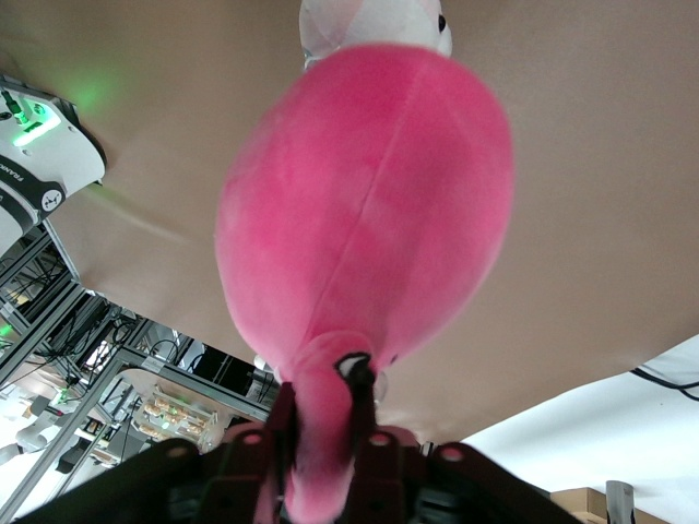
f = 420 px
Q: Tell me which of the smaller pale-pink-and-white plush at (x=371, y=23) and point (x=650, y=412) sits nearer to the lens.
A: The smaller pale-pink-and-white plush at (x=371, y=23)
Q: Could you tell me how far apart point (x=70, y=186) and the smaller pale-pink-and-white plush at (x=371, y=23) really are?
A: 26.1 inches
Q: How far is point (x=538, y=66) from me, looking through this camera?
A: 15.6 inches
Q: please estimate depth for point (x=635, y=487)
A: 40.4 inches
